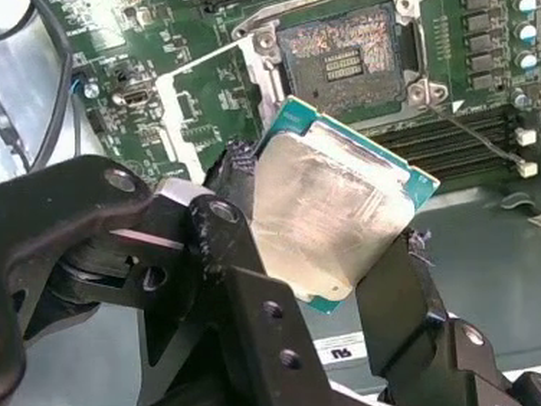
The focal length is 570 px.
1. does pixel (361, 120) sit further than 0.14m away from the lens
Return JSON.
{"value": true}
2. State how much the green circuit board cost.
Can't tell from the photo.
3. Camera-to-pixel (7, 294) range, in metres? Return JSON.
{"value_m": 0.070}
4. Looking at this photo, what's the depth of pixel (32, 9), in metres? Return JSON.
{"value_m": 0.298}
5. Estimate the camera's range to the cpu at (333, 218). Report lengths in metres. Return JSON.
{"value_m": 0.147}
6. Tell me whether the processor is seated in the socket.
No, it is held by the gripper away from the socket.
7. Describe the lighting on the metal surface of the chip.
Bright, with a whitish glare.
